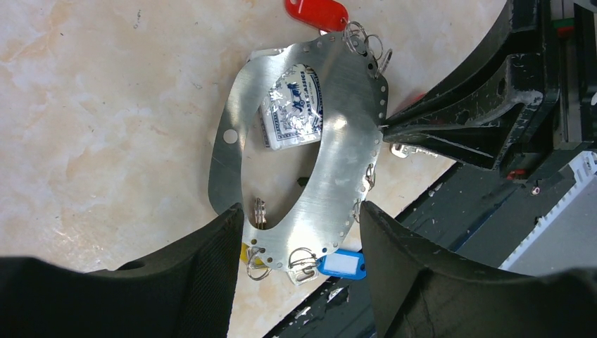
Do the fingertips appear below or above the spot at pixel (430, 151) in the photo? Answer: In the photo, the fingertips are below the spot at pixel (430, 151).
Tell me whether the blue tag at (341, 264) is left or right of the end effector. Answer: Going by the photo, right.
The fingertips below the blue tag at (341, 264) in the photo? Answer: No.
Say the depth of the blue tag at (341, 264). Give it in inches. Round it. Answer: Looks like 10 inches.
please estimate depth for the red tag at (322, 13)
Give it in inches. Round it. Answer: 9 inches or so.
